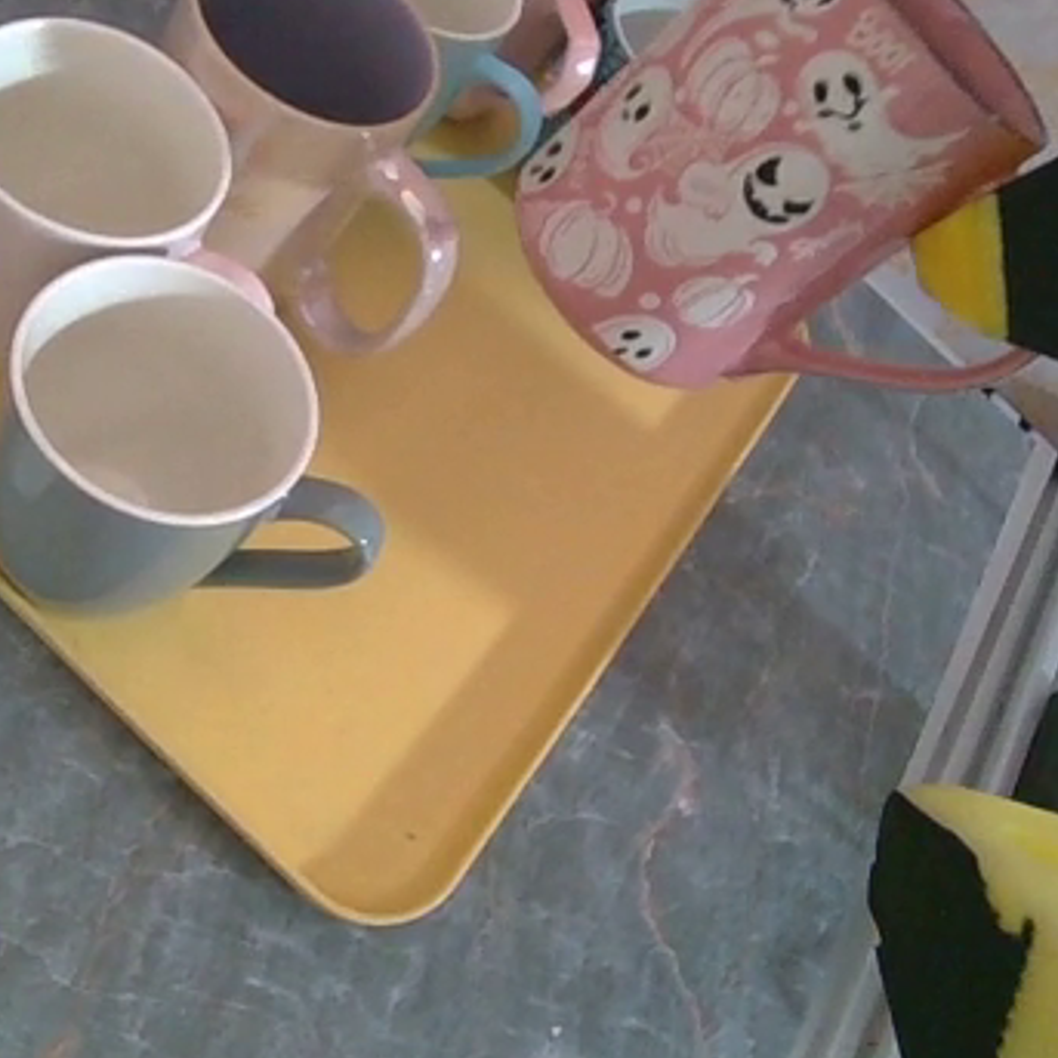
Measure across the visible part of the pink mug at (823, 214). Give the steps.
True size ~ 12.8 cm
Edges: (651, 379), (995, 51)
Size in pixels = sqrt((995 - 651)**2 + (379 - 51)**2) = 475 px
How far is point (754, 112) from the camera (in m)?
0.293
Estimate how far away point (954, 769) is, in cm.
51.1
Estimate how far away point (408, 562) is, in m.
0.441
